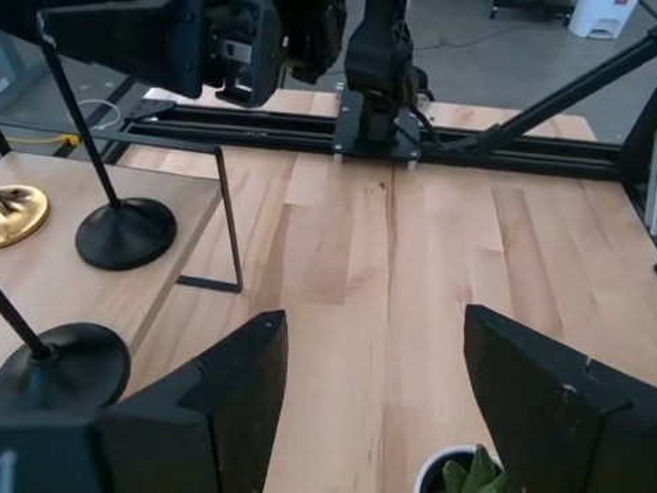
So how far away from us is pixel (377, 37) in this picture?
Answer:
52 cm
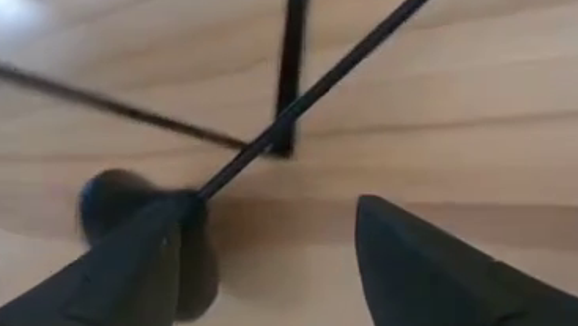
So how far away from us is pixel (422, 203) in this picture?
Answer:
19 cm
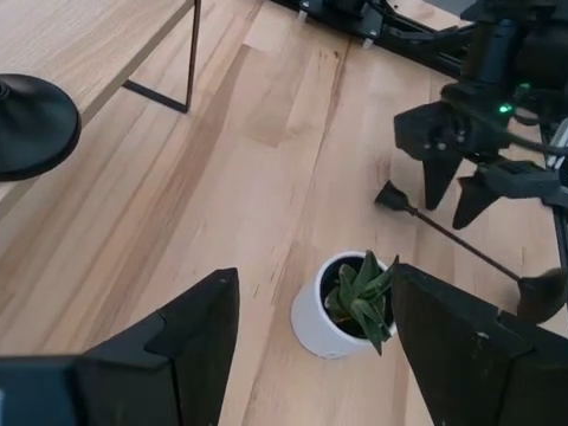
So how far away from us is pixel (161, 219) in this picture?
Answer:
36 cm
